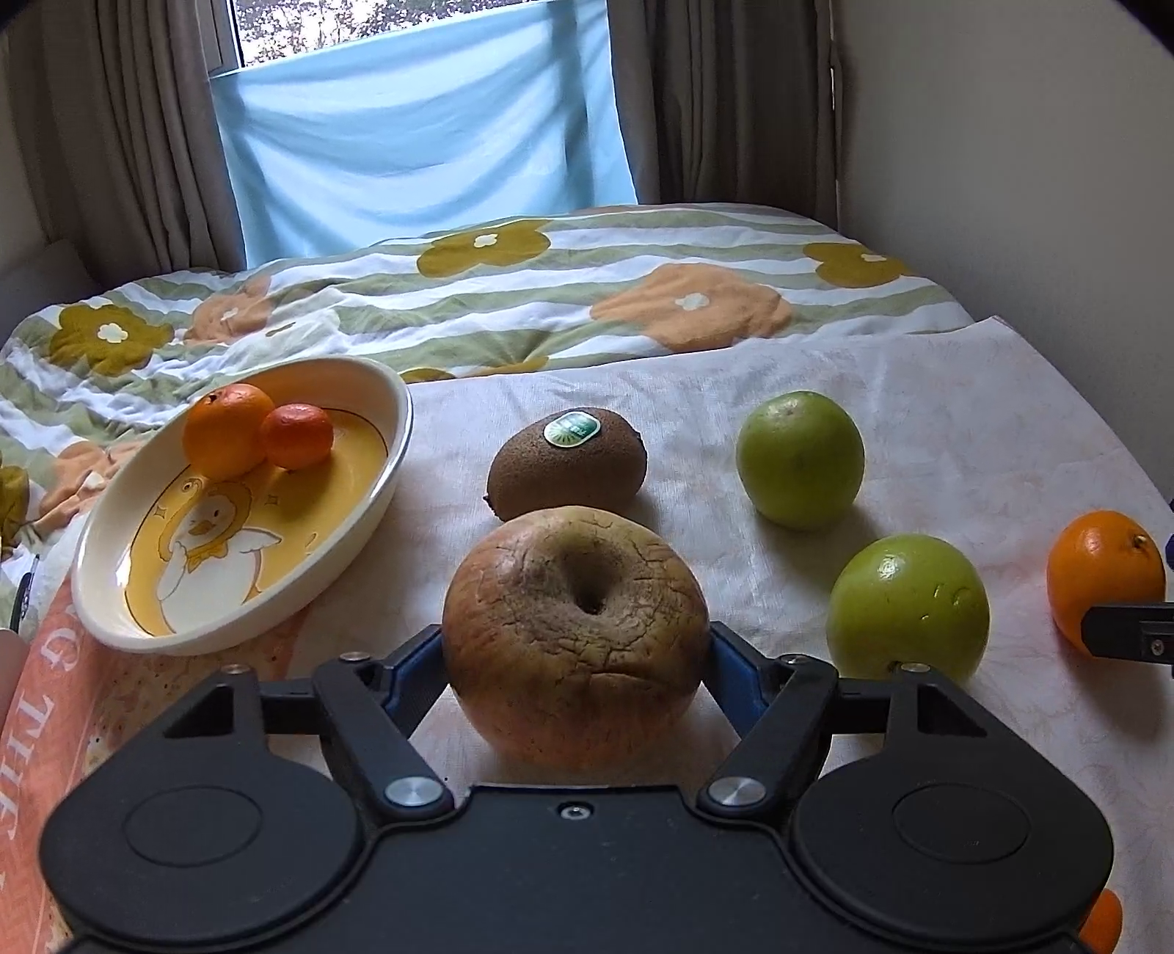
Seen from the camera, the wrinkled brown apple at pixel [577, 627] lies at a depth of 11.5 cm.
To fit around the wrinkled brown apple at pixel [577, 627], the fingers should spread 6.1 cm.
